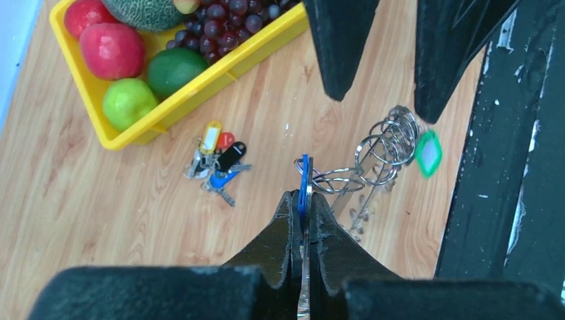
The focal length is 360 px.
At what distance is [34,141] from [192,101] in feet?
1.009

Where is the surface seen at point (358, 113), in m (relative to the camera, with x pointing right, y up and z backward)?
(0.094, 0.056, -0.433)

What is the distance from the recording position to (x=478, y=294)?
0.031 meters

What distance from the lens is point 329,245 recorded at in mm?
90

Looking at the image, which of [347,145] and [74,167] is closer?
[347,145]

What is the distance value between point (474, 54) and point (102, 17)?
506 mm

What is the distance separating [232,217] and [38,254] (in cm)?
32.8

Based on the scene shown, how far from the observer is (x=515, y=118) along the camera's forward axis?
0.372 meters

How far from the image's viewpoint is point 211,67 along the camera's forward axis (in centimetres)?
43.6

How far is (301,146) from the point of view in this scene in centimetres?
45.2

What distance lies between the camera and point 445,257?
0.380m

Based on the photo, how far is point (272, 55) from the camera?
1.579 ft

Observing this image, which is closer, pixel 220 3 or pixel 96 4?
pixel 220 3

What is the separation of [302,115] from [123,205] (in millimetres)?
289

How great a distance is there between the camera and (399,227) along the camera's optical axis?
400 millimetres

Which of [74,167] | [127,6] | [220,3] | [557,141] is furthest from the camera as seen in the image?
[74,167]

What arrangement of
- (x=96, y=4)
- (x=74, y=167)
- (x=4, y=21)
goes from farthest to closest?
(x=4, y=21) > (x=74, y=167) > (x=96, y=4)

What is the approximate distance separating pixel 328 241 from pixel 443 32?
80 mm

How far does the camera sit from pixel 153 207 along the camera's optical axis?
20.13 inches

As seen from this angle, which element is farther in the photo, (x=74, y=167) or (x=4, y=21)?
(x=4, y=21)

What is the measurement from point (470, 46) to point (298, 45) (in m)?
0.358

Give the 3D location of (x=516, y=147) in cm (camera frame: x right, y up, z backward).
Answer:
(25.3, 1.4, -36.8)

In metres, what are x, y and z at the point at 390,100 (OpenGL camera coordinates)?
(0.130, 0.071, -0.422)
